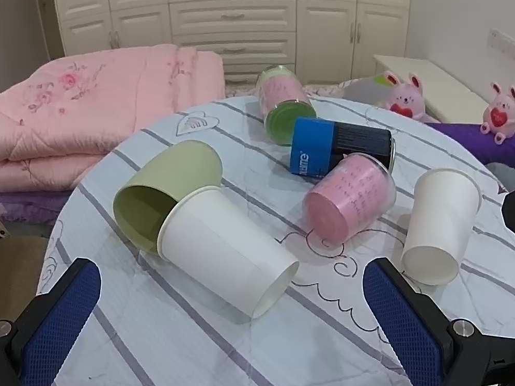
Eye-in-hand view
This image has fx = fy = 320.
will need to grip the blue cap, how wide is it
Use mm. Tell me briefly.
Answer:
The blue cap is approximately 41 millimeters in width.
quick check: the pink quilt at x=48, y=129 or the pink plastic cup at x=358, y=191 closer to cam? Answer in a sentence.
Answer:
Between the pink quilt at x=48, y=129 and the pink plastic cup at x=358, y=191, the lens is nearest to the pink plastic cup.
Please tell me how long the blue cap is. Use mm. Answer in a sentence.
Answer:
The real-world length of the blue cap comes to approximately 62 millimeters.
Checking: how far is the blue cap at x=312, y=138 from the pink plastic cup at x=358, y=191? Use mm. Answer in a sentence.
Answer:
Measured in 3D, the distance from the blue cap at x=312, y=138 to the pink plastic cup at x=358, y=191 is 87 millimeters.
